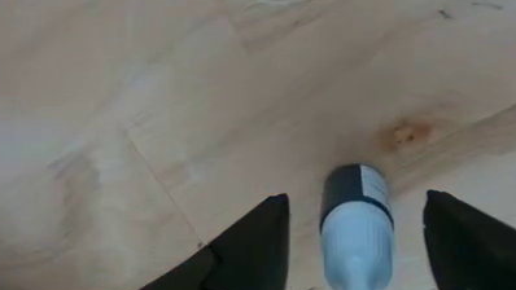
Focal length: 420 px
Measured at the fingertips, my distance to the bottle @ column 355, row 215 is 12 mm.
